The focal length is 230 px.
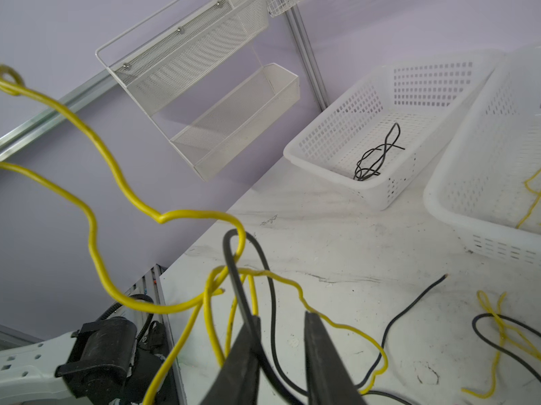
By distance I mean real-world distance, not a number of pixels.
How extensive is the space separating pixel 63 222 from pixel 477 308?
761 millimetres

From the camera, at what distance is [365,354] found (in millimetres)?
282

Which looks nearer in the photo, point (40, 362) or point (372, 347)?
point (372, 347)

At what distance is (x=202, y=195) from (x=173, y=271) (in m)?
0.20

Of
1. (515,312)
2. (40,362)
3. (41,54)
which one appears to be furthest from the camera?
(41,54)

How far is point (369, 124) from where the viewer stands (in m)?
0.57

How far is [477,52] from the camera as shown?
0.38 metres

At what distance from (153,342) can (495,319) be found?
53.3 cm

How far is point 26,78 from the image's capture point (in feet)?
1.45

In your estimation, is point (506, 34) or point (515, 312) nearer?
point (515, 312)

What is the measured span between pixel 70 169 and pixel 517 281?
77.2cm

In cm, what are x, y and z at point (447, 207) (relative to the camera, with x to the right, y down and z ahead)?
(21.2, 0.6, 26.2)

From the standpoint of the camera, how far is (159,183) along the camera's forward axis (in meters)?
0.60

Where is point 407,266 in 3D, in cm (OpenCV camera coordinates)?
(19.7, 8.5, 32.1)

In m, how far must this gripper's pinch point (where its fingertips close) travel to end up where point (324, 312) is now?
0.28

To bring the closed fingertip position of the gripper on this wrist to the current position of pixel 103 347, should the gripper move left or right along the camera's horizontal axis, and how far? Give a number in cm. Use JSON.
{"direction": "left", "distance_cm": 23.2}

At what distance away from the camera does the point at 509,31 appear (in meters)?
0.35

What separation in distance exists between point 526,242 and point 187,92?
63.8cm

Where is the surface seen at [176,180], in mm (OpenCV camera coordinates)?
(-251, -57, 623)

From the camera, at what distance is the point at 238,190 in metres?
0.73

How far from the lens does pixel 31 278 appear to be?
0.55 m

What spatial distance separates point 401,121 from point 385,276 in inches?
14.48

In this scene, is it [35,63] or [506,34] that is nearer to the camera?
[506,34]

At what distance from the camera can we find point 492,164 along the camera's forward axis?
12.69 inches

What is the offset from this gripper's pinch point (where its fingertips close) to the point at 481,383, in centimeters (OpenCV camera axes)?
(20.3, 11.8, 12.2)

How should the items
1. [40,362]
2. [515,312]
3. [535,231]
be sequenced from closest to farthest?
1. [515,312]
2. [535,231]
3. [40,362]

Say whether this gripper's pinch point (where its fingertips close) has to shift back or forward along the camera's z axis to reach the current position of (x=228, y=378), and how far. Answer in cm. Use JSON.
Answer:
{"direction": "back", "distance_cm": 3.1}
